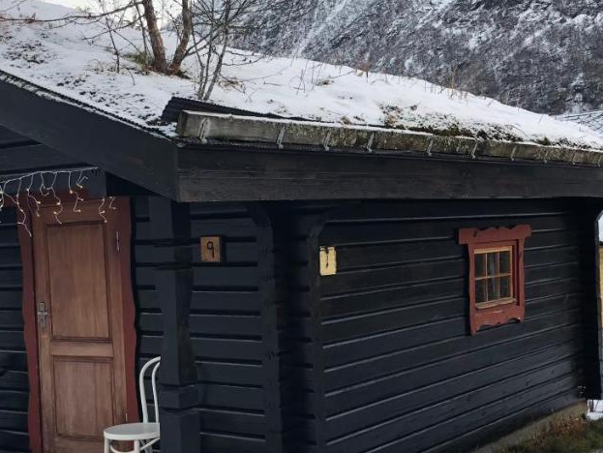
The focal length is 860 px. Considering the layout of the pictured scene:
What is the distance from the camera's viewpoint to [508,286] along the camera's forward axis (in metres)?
6.94

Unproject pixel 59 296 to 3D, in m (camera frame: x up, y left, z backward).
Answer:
(-0.46, 1.60, -5.57)

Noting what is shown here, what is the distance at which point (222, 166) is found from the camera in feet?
11.7

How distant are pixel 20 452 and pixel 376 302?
108 inches

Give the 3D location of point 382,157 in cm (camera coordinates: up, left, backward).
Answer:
(36, -42, -455)

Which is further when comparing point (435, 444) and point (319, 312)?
point (435, 444)

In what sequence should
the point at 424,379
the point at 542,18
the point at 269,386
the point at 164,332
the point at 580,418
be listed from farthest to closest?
the point at 542,18 > the point at 580,418 > the point at 424,379 > the point at 269,386 > the point at 164,332

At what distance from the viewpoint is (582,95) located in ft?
219

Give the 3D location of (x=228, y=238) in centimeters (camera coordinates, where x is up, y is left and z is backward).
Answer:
(-7, 42, -491)

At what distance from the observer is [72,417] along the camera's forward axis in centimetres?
557

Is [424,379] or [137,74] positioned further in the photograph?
[424,379]

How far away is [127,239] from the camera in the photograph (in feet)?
17.2

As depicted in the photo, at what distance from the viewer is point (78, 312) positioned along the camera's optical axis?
5.49m

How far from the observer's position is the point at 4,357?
5.97m

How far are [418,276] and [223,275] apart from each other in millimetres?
1458

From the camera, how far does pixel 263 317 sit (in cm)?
466

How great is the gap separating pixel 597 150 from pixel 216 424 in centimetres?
386

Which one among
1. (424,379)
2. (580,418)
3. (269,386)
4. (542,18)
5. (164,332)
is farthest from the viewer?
(542,18)

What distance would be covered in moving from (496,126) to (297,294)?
2204mm

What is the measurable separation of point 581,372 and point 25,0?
5942 mm

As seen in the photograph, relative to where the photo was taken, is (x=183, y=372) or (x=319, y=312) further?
(x=319, y=312)

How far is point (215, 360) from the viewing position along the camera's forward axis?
5017mm

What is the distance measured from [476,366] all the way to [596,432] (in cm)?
195
